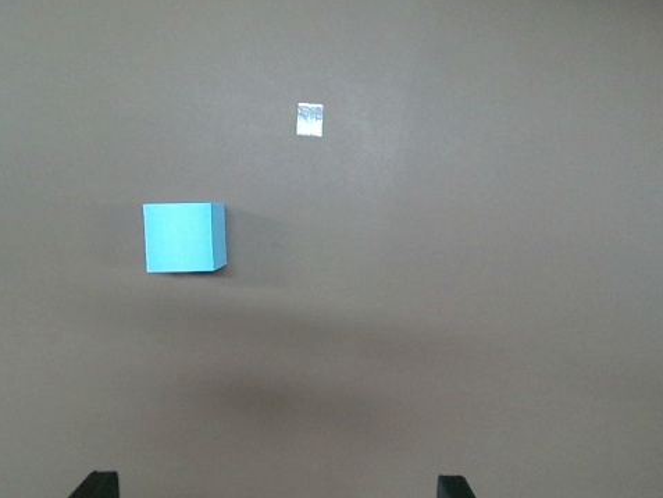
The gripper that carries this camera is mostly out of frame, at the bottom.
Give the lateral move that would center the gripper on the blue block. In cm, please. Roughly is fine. 10 cm to the left
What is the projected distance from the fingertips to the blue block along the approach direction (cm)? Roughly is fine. Roughly 32 cm
